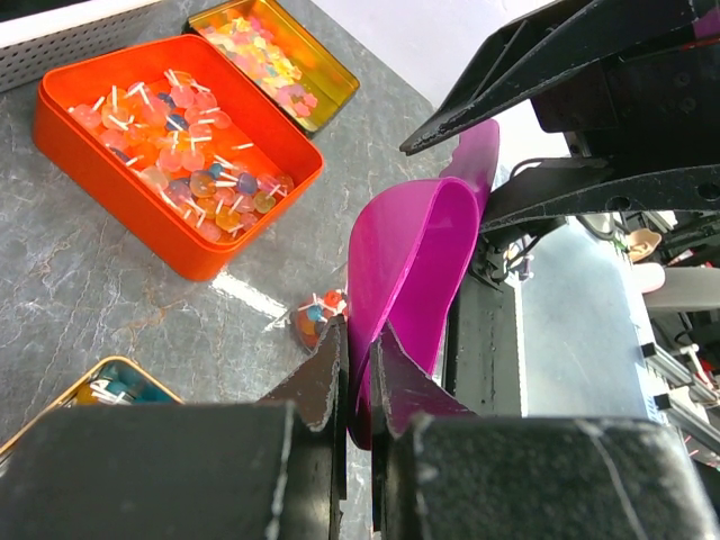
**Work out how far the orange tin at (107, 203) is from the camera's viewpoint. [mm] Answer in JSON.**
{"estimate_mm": 350}

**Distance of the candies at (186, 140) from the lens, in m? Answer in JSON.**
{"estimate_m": 0.42}

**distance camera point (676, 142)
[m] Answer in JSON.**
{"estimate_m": 0.18}

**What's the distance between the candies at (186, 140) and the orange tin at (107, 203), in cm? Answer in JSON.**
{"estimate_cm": 11}

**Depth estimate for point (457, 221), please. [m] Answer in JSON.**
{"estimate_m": 0.20}

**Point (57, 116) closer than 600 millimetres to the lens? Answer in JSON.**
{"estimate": true}

